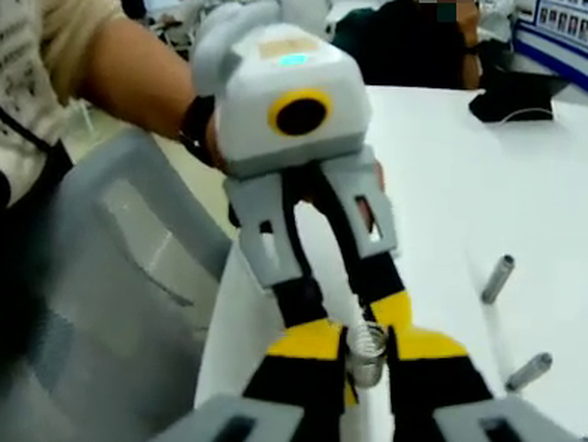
(1) Along the camera's viewing axis, how much farther is the spot at (x=525, y=33) than the spot at (x=195, y=50)?
Solution: 230.6 centimeters.
(2) Depth-wise, the spot at (x=237, y=264) or the spot at (x=220, y=122): which comes first?
Solution: The spot at (x=220, y=122).
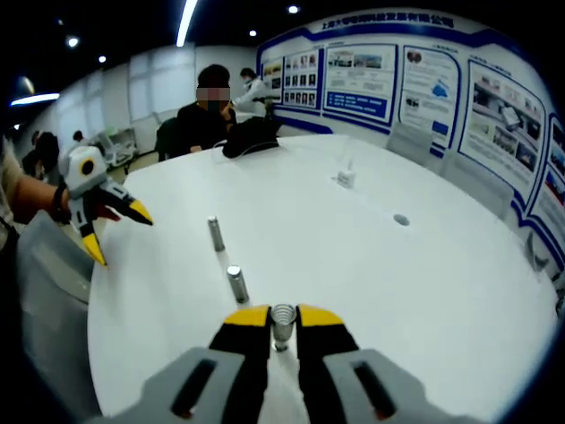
(3) Along the camera's viewing axis, how much farther is the person located at (x=205, y=116) than the spot at (x=359, y=226)?
Solution: 55.1 centimeters.
(4) Depth-wise, the spot at (x=333, y=91) or the spot at (x=286, y=120): which comes first?
Solution: The spot at (x=333, y=91).
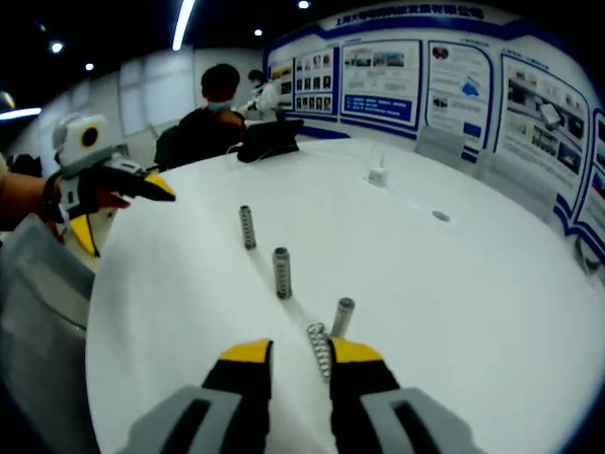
(5) Along the camera's viewing axis, how much farther is the white table located at (x=460, y=295) than the loose spring located at (x=320, y=349)?
Solution: 4.3 centimeters.
(6) Depth-wise, the bare pin located at (x=344, y=316) or the spot at (x=161, y=302): which comes first?
Solution: The bare pin located at (x=344, y=316).
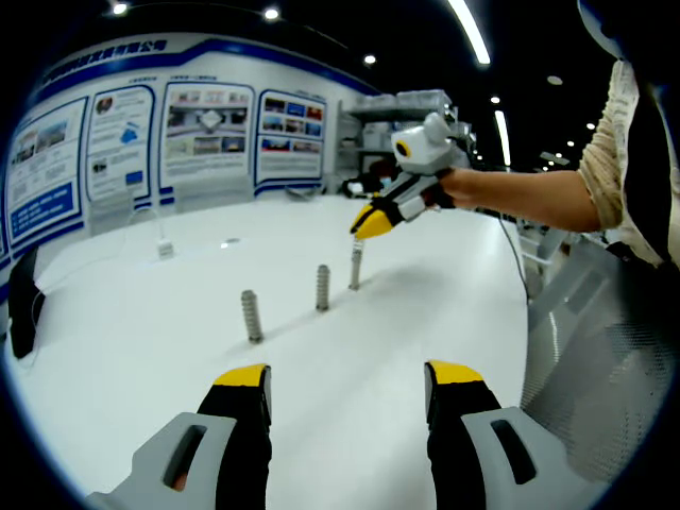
(7) Depth-wise, the spot at (x=367, y=251) or the pins located at (x=321, y=287): which comes first?
Solution: The pins located at (x=321, y=287).
